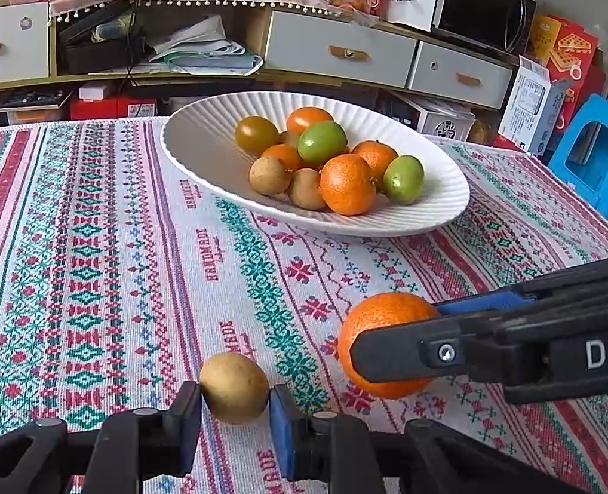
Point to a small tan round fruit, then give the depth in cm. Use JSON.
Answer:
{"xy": [234, 387], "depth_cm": 14.2}

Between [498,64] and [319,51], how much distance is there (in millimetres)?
697

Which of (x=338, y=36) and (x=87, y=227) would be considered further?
(x=338, y=36)

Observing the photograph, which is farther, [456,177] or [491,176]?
[491,176]

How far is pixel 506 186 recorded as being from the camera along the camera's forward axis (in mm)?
455

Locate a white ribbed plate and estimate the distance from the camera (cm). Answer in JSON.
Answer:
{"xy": [206, 152], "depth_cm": 28.9}

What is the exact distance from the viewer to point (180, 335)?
194mm

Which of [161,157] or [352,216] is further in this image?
[161,157]

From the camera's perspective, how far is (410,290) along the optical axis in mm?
254

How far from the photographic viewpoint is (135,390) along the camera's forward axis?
0.532 ft

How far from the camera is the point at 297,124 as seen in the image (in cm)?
33.4

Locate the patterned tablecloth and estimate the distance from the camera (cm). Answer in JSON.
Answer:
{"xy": [39, 271], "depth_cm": 20.2}

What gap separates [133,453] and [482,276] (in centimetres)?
27.1

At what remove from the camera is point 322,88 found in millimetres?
1390

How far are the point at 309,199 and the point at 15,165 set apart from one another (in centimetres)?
22.5

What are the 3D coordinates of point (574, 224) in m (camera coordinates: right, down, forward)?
(0.301, -0.032, 0.426)

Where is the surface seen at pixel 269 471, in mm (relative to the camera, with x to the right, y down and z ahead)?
(-11, 83, 150)

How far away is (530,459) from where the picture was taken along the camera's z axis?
0.571 ft

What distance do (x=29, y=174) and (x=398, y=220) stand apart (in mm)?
259

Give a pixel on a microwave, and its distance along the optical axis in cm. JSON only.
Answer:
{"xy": [481, 11], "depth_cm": 120.7}

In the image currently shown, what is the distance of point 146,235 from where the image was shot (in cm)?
24.1

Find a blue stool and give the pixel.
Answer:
(606, 163)
